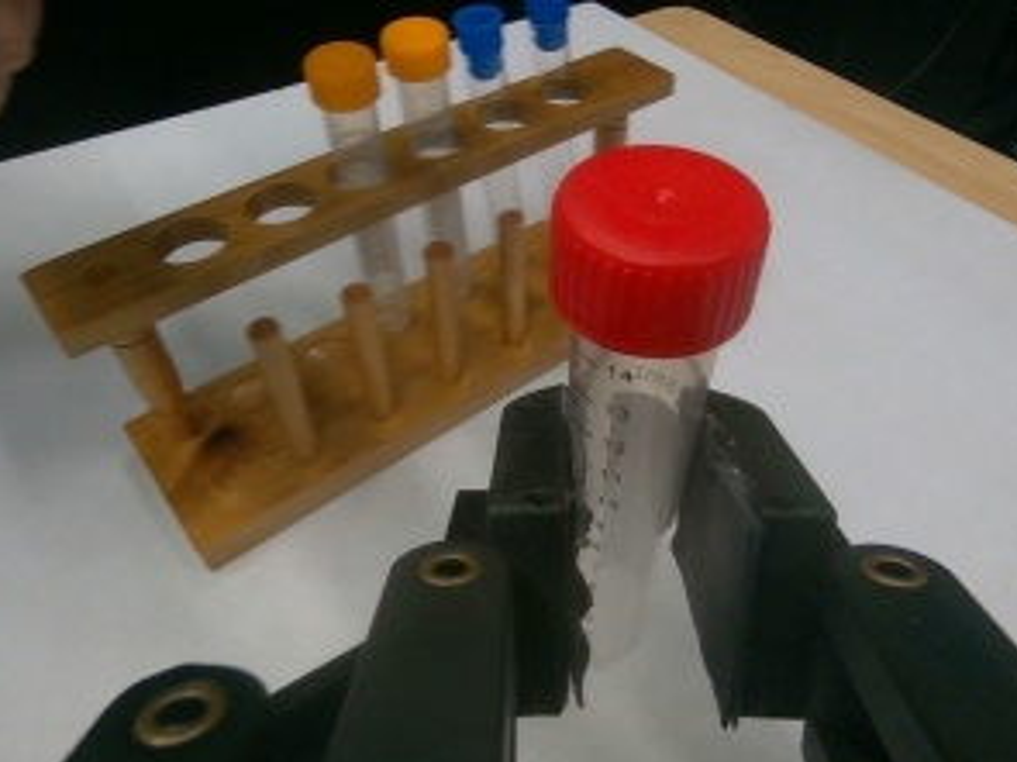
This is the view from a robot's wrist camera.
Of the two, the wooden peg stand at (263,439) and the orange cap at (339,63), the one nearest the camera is the orange cap.
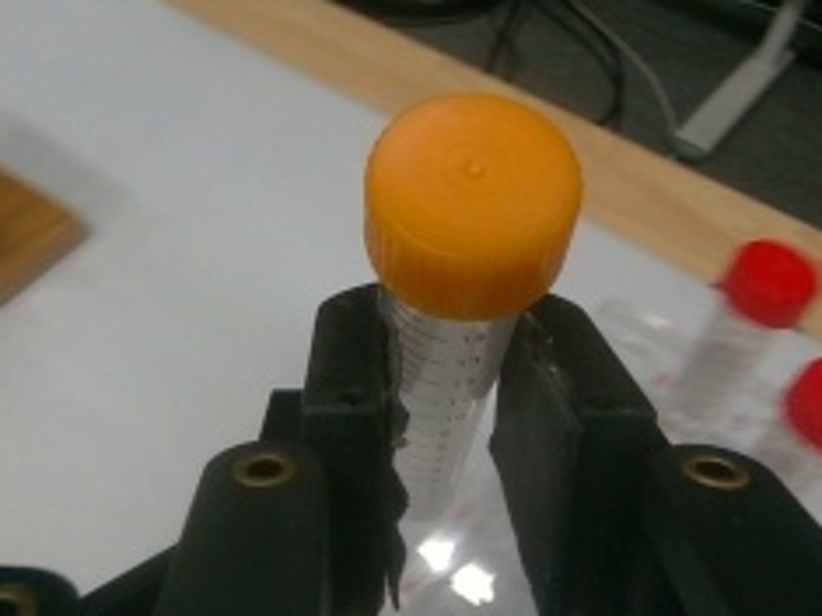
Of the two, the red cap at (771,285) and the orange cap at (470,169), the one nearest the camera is the orange cap.
